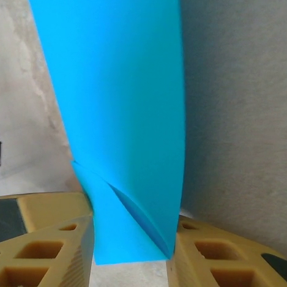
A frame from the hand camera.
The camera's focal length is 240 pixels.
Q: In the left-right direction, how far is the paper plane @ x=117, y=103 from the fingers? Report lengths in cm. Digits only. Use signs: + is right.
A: -0.5
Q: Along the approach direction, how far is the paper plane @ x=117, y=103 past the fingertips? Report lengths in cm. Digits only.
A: 1.7
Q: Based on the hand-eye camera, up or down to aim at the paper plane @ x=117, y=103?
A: up
